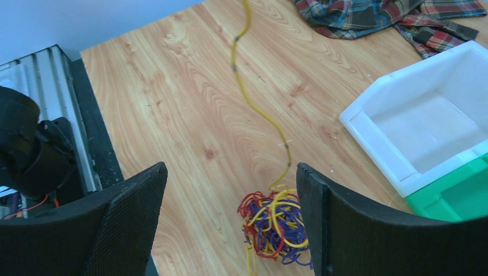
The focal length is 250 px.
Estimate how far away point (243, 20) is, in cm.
49.1
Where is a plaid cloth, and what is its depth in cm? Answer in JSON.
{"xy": [344, 19], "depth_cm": 43.2}
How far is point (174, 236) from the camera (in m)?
0.288
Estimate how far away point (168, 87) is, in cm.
41.4
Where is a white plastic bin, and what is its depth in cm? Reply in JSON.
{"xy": [414, 120], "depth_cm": 34.0}
